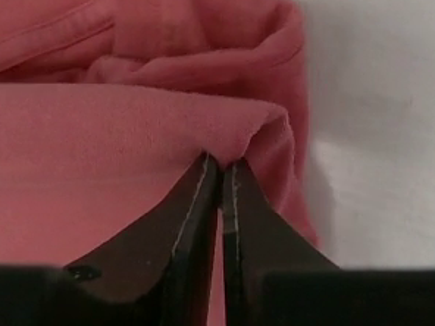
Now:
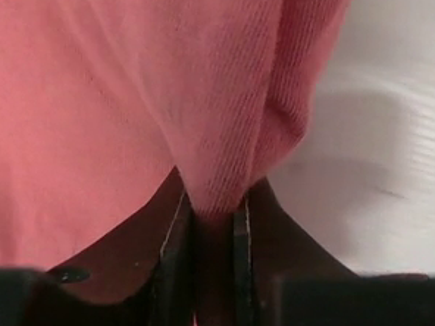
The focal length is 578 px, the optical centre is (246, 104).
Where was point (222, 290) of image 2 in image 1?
moved
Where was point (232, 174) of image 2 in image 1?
moved
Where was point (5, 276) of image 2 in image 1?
on the gripper
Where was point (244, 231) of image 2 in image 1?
on the gripper
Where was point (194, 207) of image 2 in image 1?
on the gripper
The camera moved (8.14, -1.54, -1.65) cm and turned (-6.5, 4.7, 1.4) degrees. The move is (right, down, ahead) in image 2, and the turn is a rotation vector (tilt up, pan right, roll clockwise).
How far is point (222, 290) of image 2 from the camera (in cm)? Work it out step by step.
Match in image 1: it moved, so can't triangulate
Depth ≈ 11.2 cm
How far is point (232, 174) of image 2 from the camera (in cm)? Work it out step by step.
Match in image 1: it moved, so can't triangulate
Depth ≈ 11.3 cm
